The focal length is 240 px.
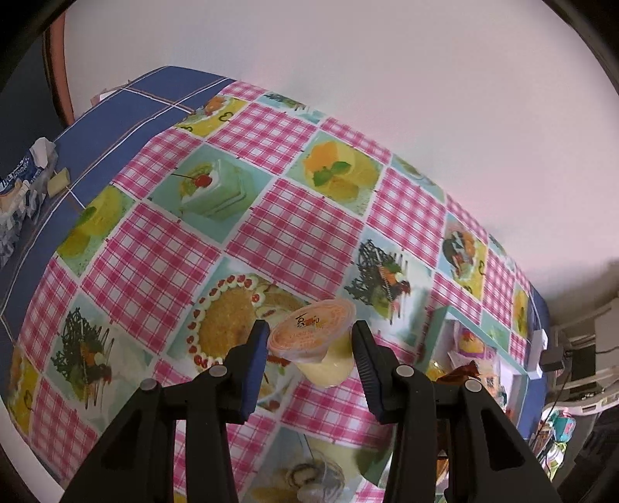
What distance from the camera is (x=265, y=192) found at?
271mm

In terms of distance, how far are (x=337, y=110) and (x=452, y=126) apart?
0.630 ft

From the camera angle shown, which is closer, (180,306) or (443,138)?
(180,306)

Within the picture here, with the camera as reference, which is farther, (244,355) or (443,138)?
(443,138)

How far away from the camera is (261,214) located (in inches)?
10.16

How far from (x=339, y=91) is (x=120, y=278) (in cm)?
40.1

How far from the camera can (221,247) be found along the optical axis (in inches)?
9.07

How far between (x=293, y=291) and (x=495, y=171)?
0.384 meters

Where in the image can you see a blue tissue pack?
(19, 178)

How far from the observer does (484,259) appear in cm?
34.5

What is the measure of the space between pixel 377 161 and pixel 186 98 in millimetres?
355

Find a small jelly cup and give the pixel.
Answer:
(315, 341)

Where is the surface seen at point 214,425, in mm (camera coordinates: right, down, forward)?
(-26, 45, 52)

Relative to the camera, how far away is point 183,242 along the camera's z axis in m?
0.220

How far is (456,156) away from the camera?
30.7 cm

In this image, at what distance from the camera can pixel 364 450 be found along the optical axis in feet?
0.622

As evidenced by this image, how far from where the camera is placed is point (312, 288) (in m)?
0.242

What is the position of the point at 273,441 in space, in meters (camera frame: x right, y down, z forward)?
(-0.032, 0.163, 0.174)

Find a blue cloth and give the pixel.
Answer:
(115, 115)

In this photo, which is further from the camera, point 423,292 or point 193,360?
point 423,292
